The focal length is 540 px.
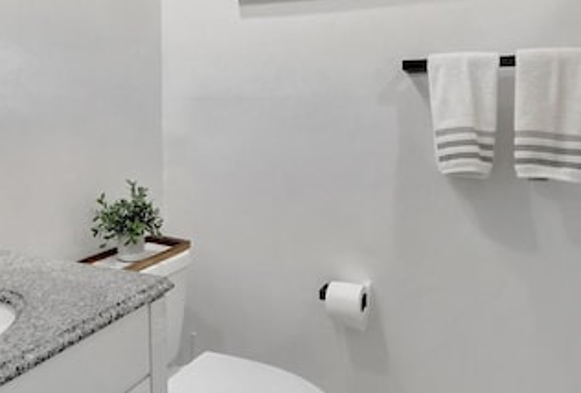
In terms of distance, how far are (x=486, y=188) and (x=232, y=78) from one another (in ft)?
2.93

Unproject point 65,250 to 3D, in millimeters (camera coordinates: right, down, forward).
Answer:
(-683, 163, 1575)

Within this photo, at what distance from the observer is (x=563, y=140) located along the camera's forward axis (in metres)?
1.51

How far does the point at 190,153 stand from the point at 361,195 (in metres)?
0.65

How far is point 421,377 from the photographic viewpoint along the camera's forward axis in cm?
184

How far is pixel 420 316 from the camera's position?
1.81m

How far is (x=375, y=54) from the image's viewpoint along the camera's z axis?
172 centimetres

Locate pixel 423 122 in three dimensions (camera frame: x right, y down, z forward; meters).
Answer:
(0.40, -0.24, 1.71)

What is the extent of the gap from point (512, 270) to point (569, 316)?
178mm

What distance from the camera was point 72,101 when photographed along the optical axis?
60.9 inches

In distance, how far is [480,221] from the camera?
171 centimetres

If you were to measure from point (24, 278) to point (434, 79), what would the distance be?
1208 millimetres

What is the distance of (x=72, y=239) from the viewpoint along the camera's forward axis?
5.25 ft

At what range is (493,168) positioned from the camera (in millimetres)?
1677

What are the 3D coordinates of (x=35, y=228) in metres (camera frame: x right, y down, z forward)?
(-0.72, 0.09, 1.45)

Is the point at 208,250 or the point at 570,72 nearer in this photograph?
the point at 570,72

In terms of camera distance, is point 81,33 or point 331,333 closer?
point 81,33

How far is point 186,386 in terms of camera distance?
1.57m

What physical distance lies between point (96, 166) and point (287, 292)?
2.59 feet

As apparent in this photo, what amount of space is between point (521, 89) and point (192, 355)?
146 centimetres

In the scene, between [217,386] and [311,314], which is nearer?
[217,386]
